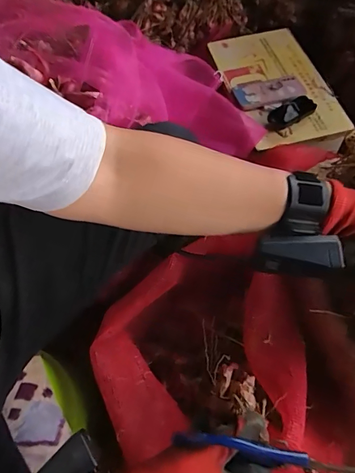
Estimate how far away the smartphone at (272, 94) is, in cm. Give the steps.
Edge pixels: (234, 100), (303, 86)
True size across the line of sight ≈ 16.6 cm
Size in the image = √((303 - 234)² + (100 - 86)²) = 70 px
Focal length ≈ 390 px
Depth = focal length × true size / size in the image = 390 × 16.6 / 70 = 92.5 cm
